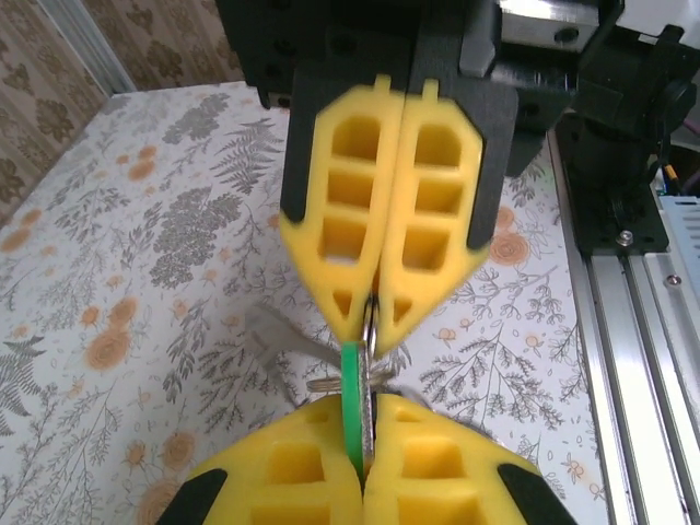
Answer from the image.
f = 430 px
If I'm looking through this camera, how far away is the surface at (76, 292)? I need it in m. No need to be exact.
The depth is 0.47 meters.
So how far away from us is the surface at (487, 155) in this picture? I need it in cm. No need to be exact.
Estimated at 10 centimeters.
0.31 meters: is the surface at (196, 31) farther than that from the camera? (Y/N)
Y.
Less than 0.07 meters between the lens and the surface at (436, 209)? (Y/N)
N.
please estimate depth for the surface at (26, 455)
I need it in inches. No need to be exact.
I'd estimate 14 inches.
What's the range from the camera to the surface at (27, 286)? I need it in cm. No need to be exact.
About 50 centimeters.
